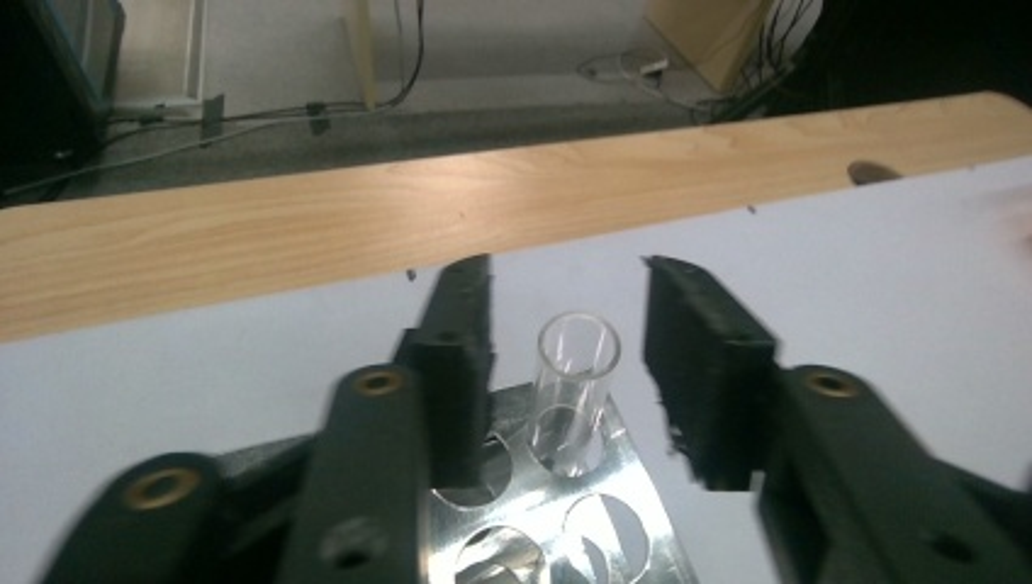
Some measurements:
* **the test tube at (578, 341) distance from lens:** 102 millimeters
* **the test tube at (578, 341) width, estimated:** 14 millimeters
